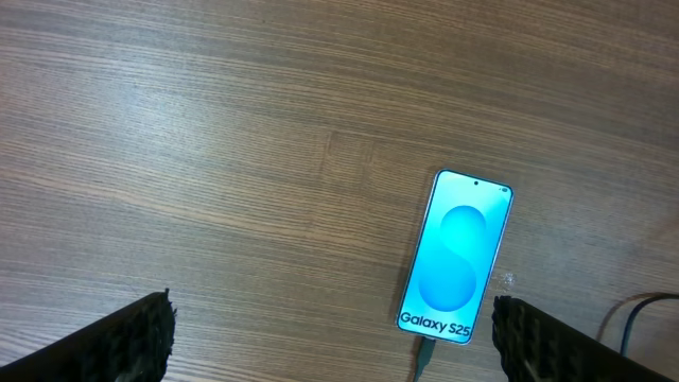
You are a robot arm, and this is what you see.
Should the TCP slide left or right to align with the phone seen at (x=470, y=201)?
right

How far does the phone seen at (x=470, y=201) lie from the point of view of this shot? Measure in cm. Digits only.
29.7

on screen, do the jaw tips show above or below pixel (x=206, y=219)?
below

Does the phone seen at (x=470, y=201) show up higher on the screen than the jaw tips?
yes

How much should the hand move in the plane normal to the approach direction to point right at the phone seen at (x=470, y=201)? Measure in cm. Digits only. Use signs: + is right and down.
(11.3, 6.5)

